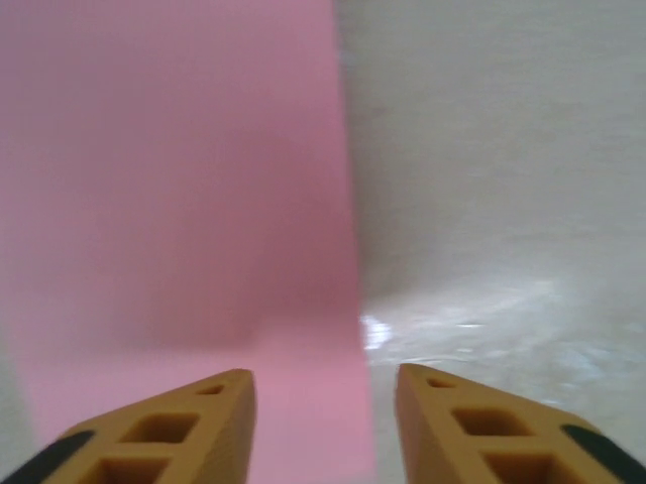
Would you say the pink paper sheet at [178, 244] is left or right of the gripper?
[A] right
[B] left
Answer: [B] left
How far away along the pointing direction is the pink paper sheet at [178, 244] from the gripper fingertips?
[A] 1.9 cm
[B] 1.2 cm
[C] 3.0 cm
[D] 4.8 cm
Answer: [C] 3.0 cm
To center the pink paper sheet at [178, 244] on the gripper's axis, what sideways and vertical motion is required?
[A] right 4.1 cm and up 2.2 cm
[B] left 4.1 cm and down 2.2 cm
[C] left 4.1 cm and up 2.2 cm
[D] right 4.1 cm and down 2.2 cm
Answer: [C] left 4.1 cm and up 2.2 cm
